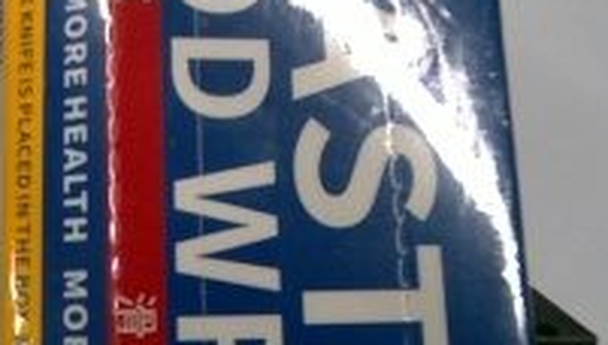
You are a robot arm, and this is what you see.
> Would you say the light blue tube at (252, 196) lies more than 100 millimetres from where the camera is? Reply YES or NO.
Light blue tube not found
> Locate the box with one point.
(319, 240)
